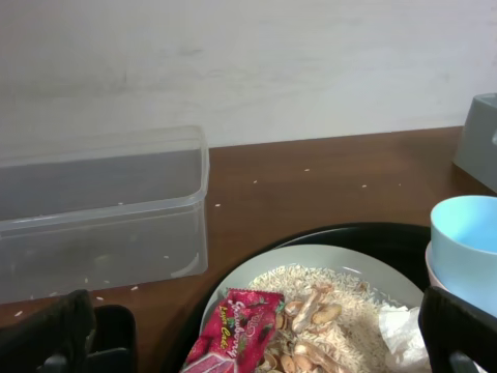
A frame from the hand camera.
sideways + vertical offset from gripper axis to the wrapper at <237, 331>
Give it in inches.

0.6 in to the left and 4.9 in down.

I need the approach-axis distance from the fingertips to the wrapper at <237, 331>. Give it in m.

0.098 m.

